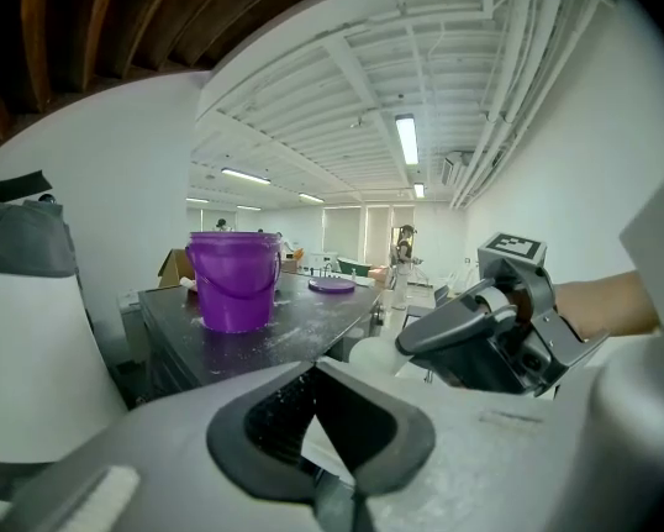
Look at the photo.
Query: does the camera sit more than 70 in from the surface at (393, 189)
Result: Yes.
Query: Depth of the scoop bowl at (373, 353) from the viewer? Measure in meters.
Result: 0.159 m.
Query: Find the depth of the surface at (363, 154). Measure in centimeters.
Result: 293.7 cm.
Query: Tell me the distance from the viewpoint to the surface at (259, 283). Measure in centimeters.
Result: 28.3 cm.
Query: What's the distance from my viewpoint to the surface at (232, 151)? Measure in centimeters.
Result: 266.8 cm.
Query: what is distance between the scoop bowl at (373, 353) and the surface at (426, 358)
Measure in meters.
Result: 0.048 m.
